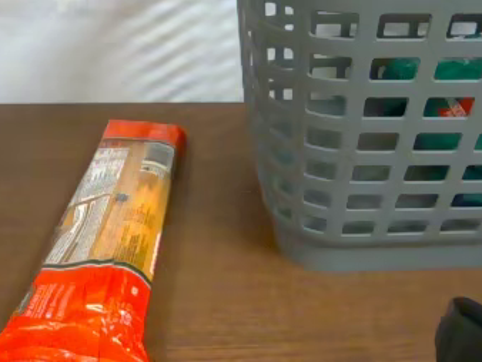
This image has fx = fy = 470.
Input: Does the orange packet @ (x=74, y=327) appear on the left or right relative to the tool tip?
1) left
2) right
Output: 1)
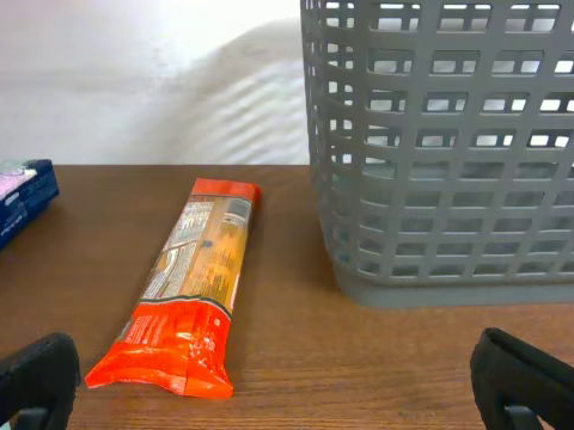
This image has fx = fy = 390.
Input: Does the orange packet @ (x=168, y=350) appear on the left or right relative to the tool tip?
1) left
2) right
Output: 1)
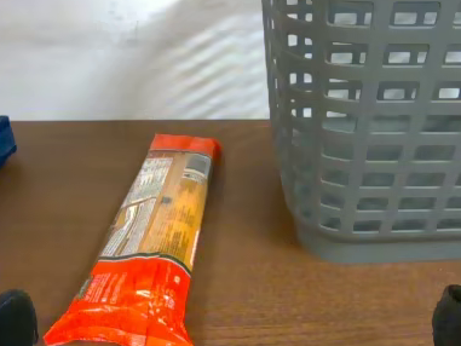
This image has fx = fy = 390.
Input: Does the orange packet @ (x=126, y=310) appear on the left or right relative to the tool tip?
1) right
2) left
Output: 2)
